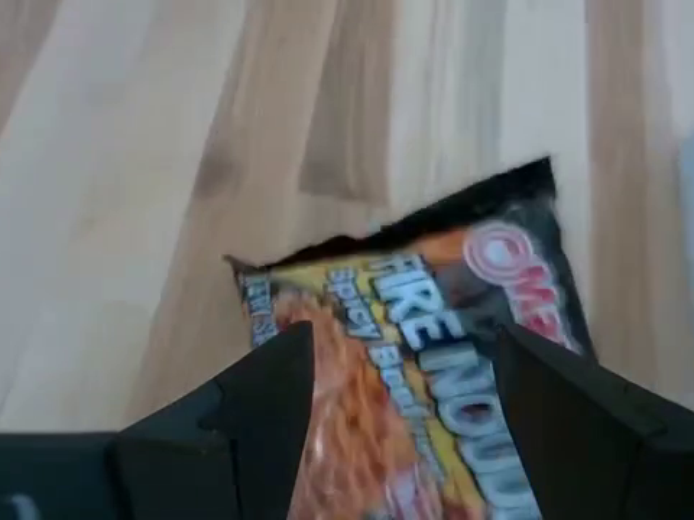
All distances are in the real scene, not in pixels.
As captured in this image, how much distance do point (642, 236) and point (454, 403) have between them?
0.431 feet

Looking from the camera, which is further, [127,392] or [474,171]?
[474,171]

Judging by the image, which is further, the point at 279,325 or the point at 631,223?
the point at 631,223

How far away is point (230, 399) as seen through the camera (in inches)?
2.65

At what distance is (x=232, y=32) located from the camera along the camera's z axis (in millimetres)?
226

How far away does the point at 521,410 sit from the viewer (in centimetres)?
8.9

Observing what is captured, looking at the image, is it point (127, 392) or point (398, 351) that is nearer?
point (398, 351)

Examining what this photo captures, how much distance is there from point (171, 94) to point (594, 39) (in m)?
0.21

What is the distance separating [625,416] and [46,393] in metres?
0.19

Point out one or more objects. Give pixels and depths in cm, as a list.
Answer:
- packet [417, 340]: 14.6 cm

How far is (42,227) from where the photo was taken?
0.636 feet

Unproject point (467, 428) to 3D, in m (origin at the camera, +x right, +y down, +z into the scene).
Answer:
(0.036, 0.050, 0.138)

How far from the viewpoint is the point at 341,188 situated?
20.5 cm

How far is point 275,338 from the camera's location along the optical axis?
9.4cm

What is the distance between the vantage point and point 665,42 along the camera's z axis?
0.24 meters

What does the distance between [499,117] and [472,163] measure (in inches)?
1.17

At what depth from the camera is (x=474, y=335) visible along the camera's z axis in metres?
0.14

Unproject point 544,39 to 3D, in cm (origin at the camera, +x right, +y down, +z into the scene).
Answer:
(10.1, -11.3, 23.4)
